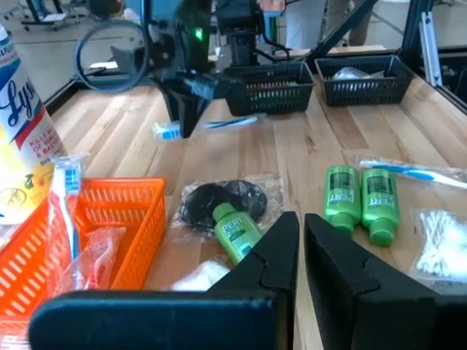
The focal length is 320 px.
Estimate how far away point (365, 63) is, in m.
0.609
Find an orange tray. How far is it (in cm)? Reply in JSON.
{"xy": [2, 296], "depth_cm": 24.7}
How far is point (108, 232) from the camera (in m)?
0.306
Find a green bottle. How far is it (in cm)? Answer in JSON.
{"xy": [380, 204], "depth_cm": 32.3}
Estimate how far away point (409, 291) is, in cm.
5.8
